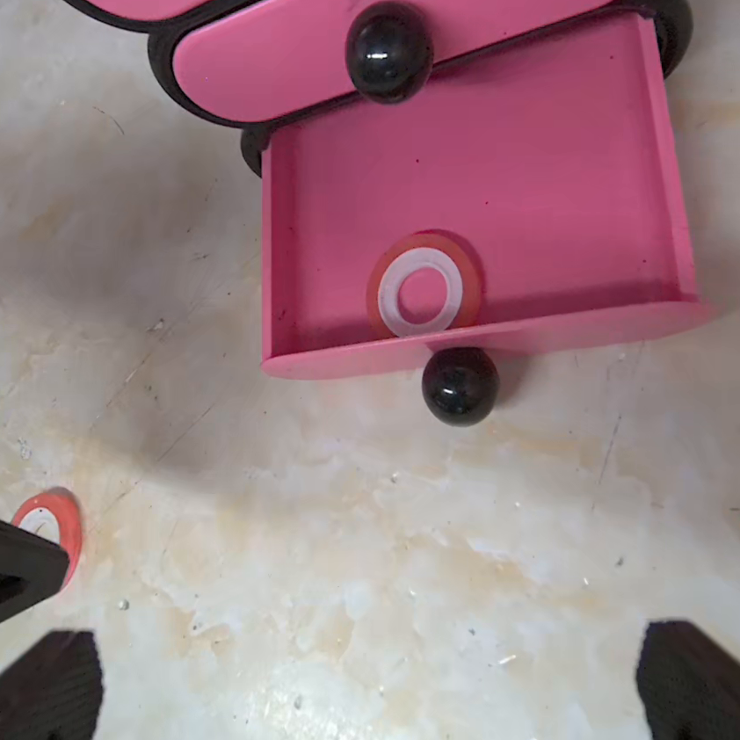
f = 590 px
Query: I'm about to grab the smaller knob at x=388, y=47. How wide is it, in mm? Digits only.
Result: 30
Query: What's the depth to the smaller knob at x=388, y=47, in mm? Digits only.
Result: 198
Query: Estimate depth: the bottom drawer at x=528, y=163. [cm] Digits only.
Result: 27.0
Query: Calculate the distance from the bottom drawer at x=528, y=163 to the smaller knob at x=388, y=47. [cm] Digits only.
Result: 10.0
